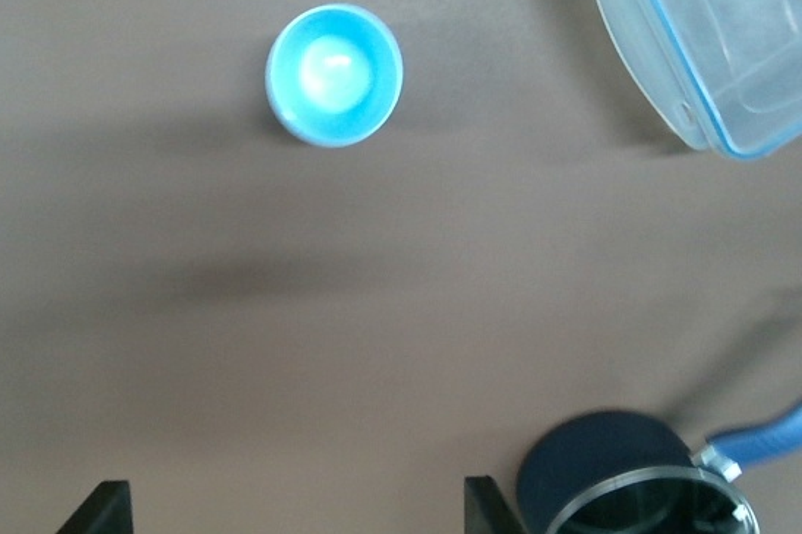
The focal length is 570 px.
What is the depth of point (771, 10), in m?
0.342
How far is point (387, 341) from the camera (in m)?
0.474
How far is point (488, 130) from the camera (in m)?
0.412
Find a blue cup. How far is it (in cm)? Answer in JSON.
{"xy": [335, 57], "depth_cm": 38.6}
